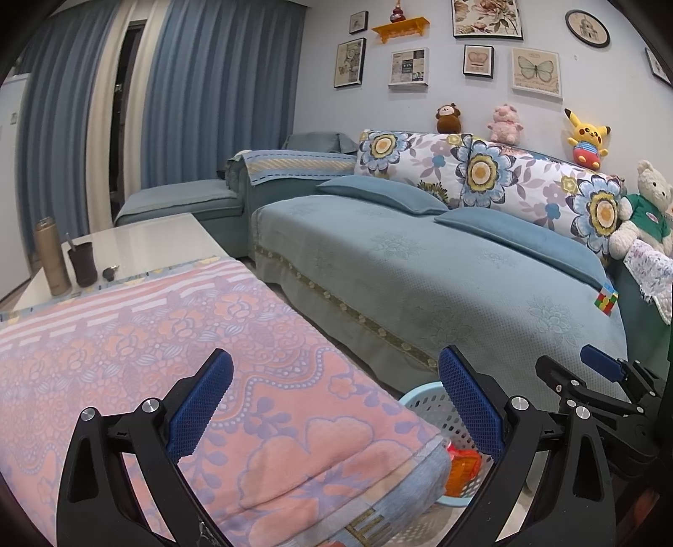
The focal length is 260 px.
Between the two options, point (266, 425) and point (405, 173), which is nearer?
point (266, 425)

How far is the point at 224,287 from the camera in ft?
1.479

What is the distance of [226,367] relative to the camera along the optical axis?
3.94 inches

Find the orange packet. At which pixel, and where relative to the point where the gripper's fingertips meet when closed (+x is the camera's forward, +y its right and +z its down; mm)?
(463, 467), offset (252, 262, 356)

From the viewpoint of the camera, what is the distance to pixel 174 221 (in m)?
0.904

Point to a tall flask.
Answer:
(51, 257)

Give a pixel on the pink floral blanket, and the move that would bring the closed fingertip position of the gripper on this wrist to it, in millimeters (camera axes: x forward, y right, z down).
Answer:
(168, 345), offset (168, -234, 58)

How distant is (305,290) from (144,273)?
0.595 meters

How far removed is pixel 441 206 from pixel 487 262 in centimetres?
49.7

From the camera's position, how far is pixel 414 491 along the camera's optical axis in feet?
0.560

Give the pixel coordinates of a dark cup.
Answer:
[82, 263]

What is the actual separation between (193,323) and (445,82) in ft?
5.599

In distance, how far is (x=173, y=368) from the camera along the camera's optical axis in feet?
0.874

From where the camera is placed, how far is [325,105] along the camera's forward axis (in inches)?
75.44

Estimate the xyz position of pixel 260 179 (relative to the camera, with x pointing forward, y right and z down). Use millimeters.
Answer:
(1132, -362, -475)

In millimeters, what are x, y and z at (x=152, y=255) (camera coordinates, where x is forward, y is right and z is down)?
(583, -511, -66)

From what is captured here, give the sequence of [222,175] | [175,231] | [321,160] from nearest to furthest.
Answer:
[175,231], [321,160], [222,175]

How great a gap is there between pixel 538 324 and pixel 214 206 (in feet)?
4.638

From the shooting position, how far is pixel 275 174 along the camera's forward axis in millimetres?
1167

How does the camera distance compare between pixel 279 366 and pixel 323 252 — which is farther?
pixel 323 252

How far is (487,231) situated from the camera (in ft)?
2.493
